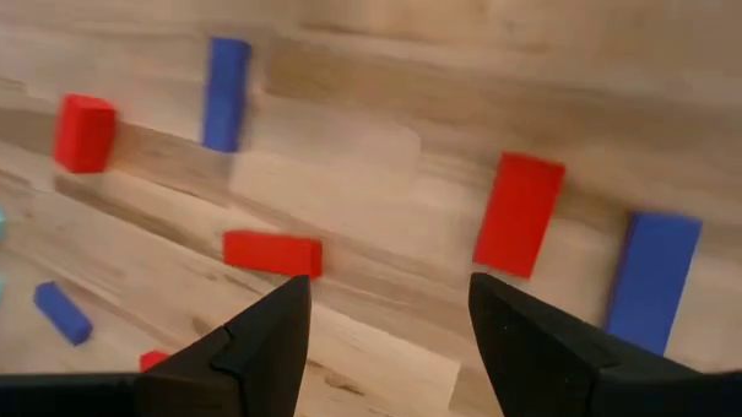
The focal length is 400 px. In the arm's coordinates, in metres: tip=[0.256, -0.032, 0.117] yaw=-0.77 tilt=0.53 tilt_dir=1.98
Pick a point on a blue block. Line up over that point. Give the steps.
Blue block: at (664, 234)
Spot straight below the gripper: (483, 224)
Gap right in the image ≈ 0.079 m
Gap up in the image ≈ 0.002 m
Image right, in the arm's axes = (cos(yaw), sin(yaw)) = (cos(-0.77), sin(-0.77)) = (0.718, -0.696)
Image up, in the arm's axes = (-sin(yaw), cos(yaw)) = (0.696, 0.718)
Move = gap right × image right + gap up × image up = 0.079 × (0.718, -0.696) + 0.002 × (0.696, 0.718) = (0.058, -0.054) m
Goal = tip + move = (0.256, -0.032) + (0.058, -0.054) = (0.314, -0.086) m
Length of the move = √(0.058² + (-0.054)²) = 0.079 m
Already lined up (within 0.02 m)? 0.079 ≥ 0.02, so no
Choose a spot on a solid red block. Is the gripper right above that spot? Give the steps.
Solid red block: at (285, 255)
Spot straight below the gripper: (483, 224)
Gap right in the image ≈ -0.126 m
Gap up in the image ≈ -0.031 m
Image right, in the arm's axes = (cos(yaw), sin(yaw)) = (cos(-0.77), sin(-0.77)) = (0.718, -0.696)
Image up, in the arm's axes = (-sin(yaw), cos(yaw)) = (0.696, 0.718)
Move = gap right × image right + gap up × image up = -0.126 × (0.718, -0.696) + (-0.031) × (0.696, 0.718) = (-0.112, 0.065) m
Goal = tip + move = (0.256, -0.032) + (-0.112, 0.065) = (0.144, 0.033) m
Length of the move = √((-0.112)² + 0.065²) = 0.129 m
Lined up (within 0.02 m)? 0.129 ≥ 0.02, so no
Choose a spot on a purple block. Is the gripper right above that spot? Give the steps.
Purple block: at (59, 308)
Spot straight below the gripper: (483, 224)
Gap right in the image ≈ -0.418 m
Gap up in the image ≈ -0.123 m
Image right, in the arm's axes = (cos(yaw), sin(yaw)) = (cos(-0.77), sin(-0.77)) = (0.718, -0.696)
Image up, in the arm's axes = (-sin(yaw), cos(yaw)) = (0.696, 0.718)
Move = gap right × image right + gap up × image up = -0.418 × (0.718, -0.696) + (-0.123) × (0.696, 0.718) = (-0.386, 0.203) m
Goal = tip + move = (0.256, -0.032) + (-0.386, 0.203) = (-0.130, 0.171) m
Length of the move = √((-0.386)² + 0.203²) = 0.436 m
Lined up (within 0.02 m)? 0.436 ≥ 0.02, so no
